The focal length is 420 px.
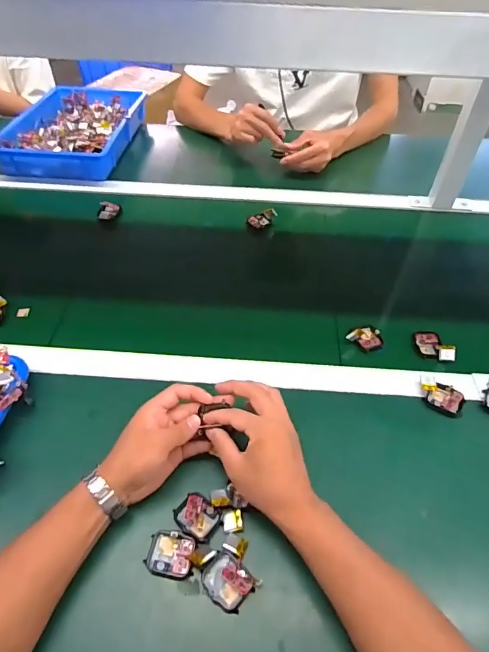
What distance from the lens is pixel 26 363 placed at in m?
0.526

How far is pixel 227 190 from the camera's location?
0.840 meters

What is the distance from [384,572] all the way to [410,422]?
0.217m

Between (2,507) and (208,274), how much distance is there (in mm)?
529

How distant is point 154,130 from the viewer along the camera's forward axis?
1116 millimetres

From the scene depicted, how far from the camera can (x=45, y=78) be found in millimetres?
1075

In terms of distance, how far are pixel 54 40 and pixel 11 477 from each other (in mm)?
427

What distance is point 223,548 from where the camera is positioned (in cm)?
41.8

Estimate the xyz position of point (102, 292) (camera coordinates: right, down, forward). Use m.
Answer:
(-0.266, -0.063, 0.780)

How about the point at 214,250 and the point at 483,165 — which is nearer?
the point at 214,250

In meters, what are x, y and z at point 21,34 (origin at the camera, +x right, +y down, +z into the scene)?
(-0.155, -0.204, 0.289)

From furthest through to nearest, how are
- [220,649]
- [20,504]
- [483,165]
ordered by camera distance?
[483,165]
[20,504]
[220,649]

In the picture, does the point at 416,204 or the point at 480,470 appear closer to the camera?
the point at 480,470

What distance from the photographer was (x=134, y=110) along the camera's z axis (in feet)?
3.121

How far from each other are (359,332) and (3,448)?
0.461m

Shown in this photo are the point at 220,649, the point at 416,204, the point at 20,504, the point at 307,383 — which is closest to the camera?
the point at 220,649

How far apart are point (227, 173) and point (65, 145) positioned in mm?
339

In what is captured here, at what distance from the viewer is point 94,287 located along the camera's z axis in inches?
30.44

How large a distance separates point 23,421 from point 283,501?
31.6 centimetres

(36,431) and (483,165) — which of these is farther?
(483,165)

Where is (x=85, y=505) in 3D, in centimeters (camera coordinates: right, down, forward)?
(-15.0, 16.9, 39.7)

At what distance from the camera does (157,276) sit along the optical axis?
2.702ft

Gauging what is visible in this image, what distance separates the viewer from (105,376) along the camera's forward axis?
0.549m
